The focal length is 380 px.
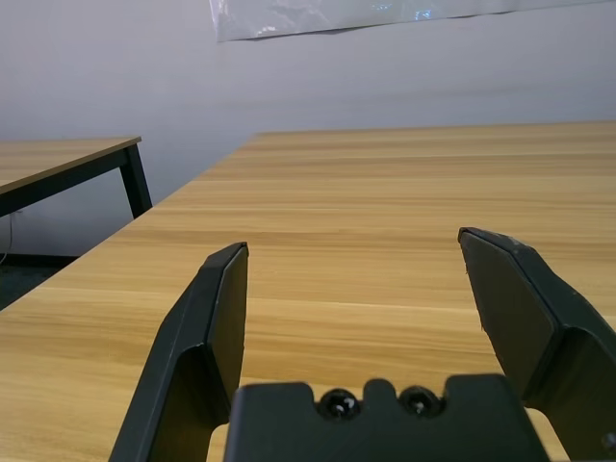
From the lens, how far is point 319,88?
962 mm

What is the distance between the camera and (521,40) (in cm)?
80.8

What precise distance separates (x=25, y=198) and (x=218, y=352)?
71.9 cm

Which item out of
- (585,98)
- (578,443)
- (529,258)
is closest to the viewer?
(578,443)

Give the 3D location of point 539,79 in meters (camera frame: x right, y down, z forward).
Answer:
(0.500, -0.330, 0.828)

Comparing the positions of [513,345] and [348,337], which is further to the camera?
[348,337]

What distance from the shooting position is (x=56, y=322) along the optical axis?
0.945ft

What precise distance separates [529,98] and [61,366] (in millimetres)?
963

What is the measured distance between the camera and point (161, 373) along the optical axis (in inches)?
2.83

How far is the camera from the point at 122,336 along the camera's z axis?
26.7 centimetres

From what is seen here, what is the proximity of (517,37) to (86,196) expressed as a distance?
1.408 m

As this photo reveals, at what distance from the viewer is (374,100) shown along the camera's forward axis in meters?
0.935

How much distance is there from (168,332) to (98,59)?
4.232 feet

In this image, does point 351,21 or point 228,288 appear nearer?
point 228,288

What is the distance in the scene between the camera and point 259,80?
1001 millimetres

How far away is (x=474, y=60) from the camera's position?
2.765 ft

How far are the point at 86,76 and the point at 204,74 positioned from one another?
1.300ft

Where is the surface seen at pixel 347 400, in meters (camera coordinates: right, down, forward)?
(0.006, 0.027, 0.061)

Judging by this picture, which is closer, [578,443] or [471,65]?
[578,443]

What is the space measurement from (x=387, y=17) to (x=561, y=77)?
0.396 m

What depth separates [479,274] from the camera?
0.371 ft

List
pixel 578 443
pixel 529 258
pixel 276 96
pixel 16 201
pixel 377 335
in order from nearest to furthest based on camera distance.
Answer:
1. pixel 578 443
2. pixel 529 258
3. pixel 377 335
4. pixel 16 201
5. pixel 276 96

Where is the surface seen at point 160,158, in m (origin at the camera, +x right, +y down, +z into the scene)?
(-0.463, -0.228, 1.191)
